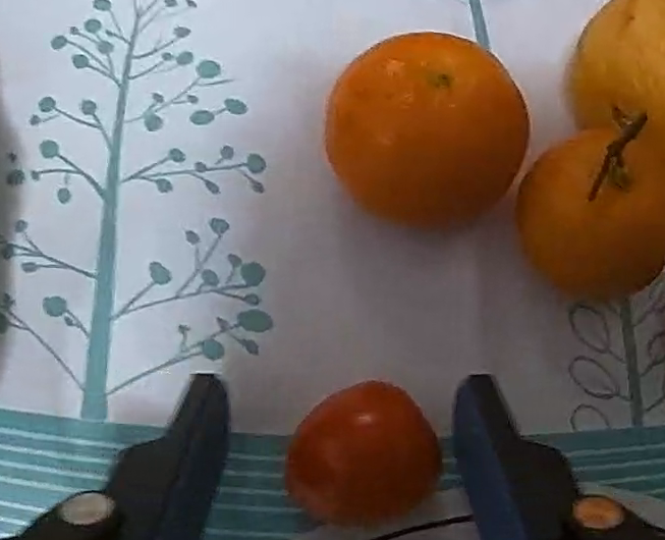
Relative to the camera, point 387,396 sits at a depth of 11.5 centimetres.
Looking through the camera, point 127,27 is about 16.5 centimetres away.
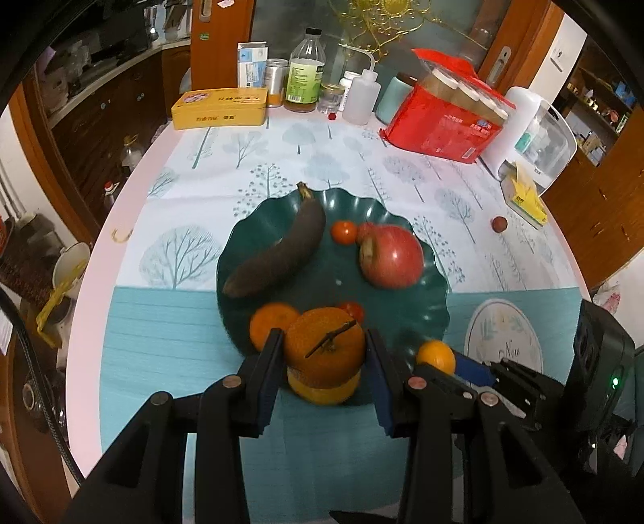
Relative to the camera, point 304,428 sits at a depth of 18.4 centimetres.
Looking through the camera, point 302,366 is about 9.8 centimetres away.
